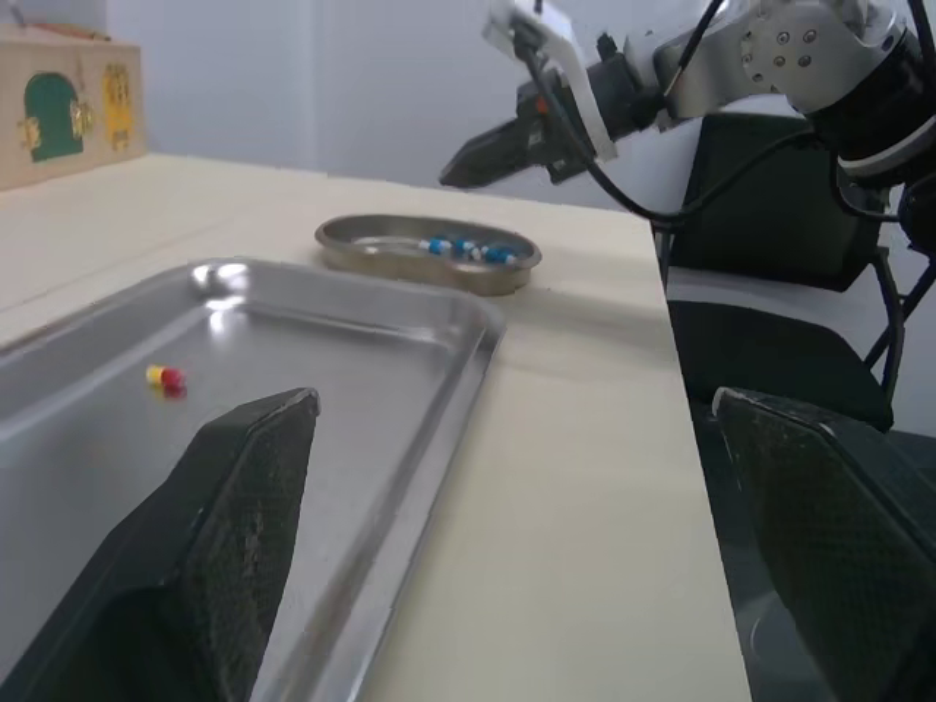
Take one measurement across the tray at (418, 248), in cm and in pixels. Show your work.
Real size ≈ 17.1 cm
Endpoints: (318, 230), (531, 269)
Apparent size = √((531 − 318)² + (269 − 230)²) = 217 px
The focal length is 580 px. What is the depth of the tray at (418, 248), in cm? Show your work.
Depth = focal length × real size / apparent size = 580 × 17.1 / 217 = 45.7 cm
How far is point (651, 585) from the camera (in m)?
0.199
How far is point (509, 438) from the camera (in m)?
0.270
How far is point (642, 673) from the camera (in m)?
0.169
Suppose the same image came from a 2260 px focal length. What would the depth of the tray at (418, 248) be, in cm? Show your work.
Depth = focal length × real size / apparent size = 2260 × 17.1 / 217 = 178.1 cm
